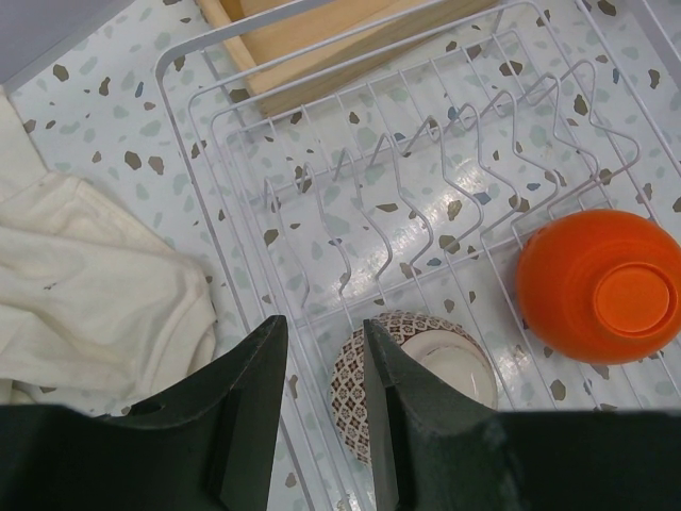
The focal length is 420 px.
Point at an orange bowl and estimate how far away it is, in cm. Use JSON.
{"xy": [599, 274], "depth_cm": 25.5}
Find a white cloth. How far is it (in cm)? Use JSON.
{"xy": [108, 313], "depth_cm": 32.0}
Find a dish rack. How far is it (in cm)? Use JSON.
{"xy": [398, 192], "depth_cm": 36.2}
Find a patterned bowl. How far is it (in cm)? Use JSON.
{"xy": [445, 351], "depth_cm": 24.5}
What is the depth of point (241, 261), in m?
0.36
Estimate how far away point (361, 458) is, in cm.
26.2
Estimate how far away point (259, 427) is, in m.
0.10
